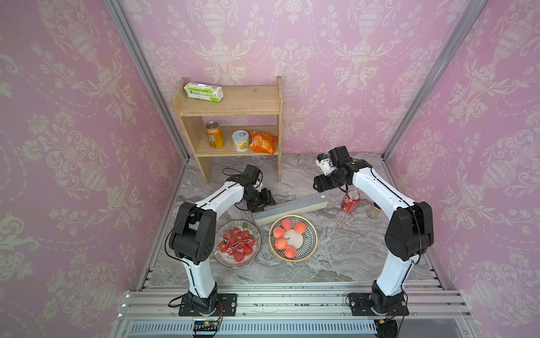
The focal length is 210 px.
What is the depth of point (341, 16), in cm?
73.7
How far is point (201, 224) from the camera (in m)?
0.496
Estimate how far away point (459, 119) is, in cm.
78.1
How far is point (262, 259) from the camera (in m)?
0.861
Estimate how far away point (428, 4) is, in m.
0.709
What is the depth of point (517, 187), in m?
0.604
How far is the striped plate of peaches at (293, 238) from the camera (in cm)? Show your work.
Edges: (276, 255), (310, 221)
Physical size ≈ 21.0 cm
Size in the image = sqrt((310 - 276)^2 + (255 - 221)^2) = 48 px
Distance = focal length * physical size / size in the image = 210 * 21.0 / 48 = 91.9 cm
